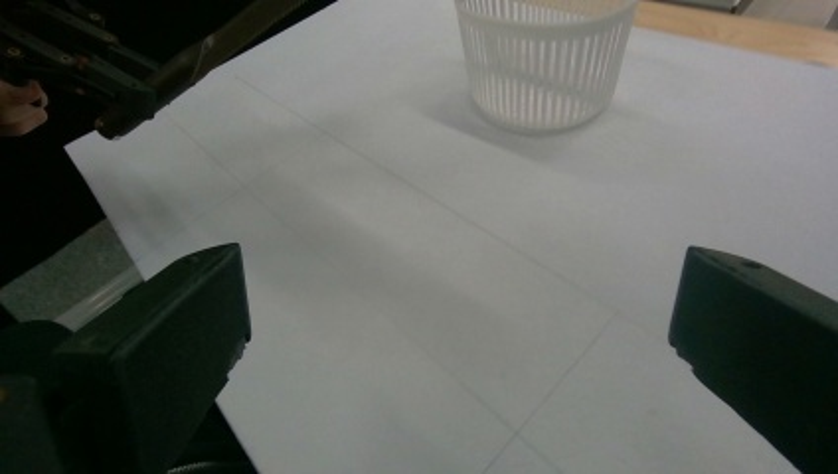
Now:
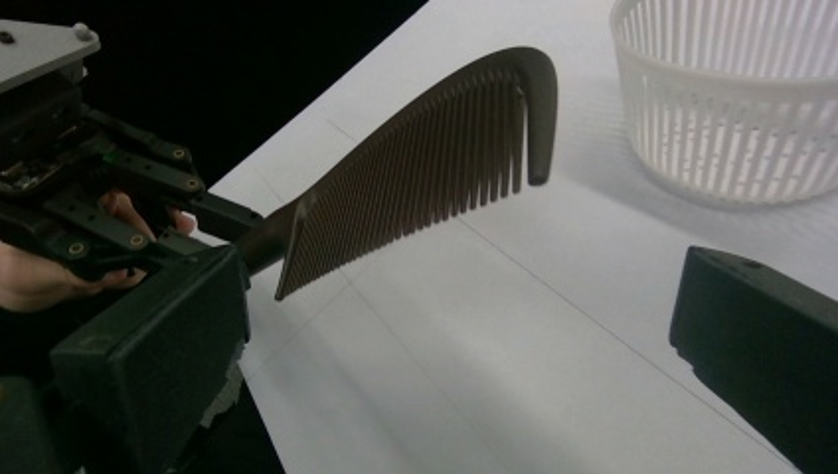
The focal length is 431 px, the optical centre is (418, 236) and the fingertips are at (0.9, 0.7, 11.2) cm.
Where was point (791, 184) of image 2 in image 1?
[564, 113]
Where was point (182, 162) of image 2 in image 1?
[97, 24]
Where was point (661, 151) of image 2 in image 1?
[487, 92]
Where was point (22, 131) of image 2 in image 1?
out of view
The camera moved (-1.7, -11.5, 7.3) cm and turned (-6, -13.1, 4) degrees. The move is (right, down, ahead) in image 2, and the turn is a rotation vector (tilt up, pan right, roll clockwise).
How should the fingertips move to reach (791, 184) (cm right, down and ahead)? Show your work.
In image 1: (564, 113)
Lens distortion: small
With the camera's turn undone = (564, 113) rotated by (6, 13.1, -4) degrees = (682, 29)
Parallax in y = 29 - 184 = -155 px
Pixels from centre = 29 - 236 = -207 px
Depth = (focal length * move down - pixels from centre * move ahead) / parallax = (431 * (-11.5) - (-207) * 7.3) / (-155) = (-4956.5 - (-1511.1)) / (-155) = -3445.4 / (-155) = 22.2 cm
Right of the camera ≈ 19.4 cm
Down from the camera ≈ -2.7 cm
Offset = (right, down, depth) - fingertips = (19.4, -2.7, 22.2) - (0.9, 0.7, 11.2) = (18.5, -3.4, 11.0) cm
Would the fingertips close on that exact spot? no
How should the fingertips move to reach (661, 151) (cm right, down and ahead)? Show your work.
In image 1: (487, 92)
Lens distortion: small
With the camera's turn undone = (487, 92) rotated by (6, 13.1, -4) degrees = (586, 19)
Parallax in y = 19 - 151 = -132 px
Pixels from centre = 19 - 236 = -217 px
Depth = (focal length * move down - pixels from centre * move ahead) / parallax = (431 * (-11.5) - (-217) * 7.3) / (-132) = (-4956.5 - (-1584.1)) / (-132) = -3372.4 / (-132) = 25.5 cm
Right of the camera ≈ 14.5 cm
Down from the camera ≈ -5.1 cm
Offset = (right, down, depth) - fingertips = (14.5, -5.1, 25.5) - (0.9, 0.7, 11.2) = (13.6, -5.8, 14.3) cm
Would the fingertips close on that exact spot? no
